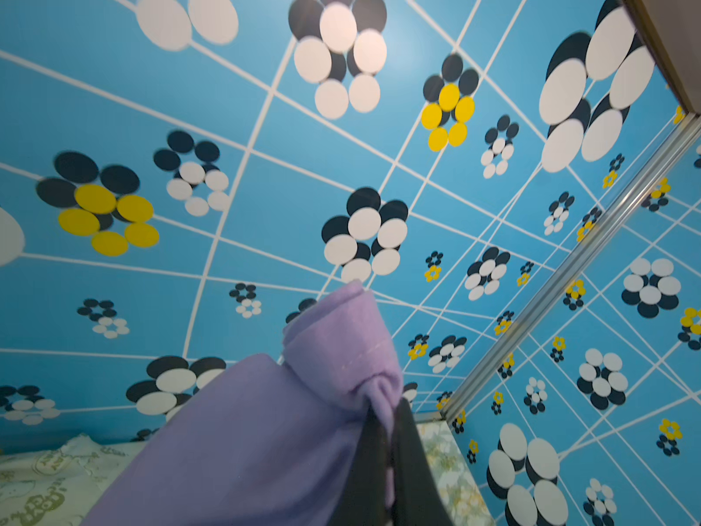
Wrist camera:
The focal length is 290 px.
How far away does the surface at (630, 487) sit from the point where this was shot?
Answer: Roughly 21.4 in.
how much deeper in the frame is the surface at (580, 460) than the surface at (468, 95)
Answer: The surface at (580, 460) sits 9.2 in further back.
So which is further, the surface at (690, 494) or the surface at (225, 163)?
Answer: The surface at (690, 494).
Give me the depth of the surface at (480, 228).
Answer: I'd estimate 21.5 in.
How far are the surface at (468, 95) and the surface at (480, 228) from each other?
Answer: 9.4 in or so.
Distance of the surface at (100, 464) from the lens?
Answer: Close to 19.3 in.
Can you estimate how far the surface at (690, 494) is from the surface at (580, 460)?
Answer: ~7.0 in
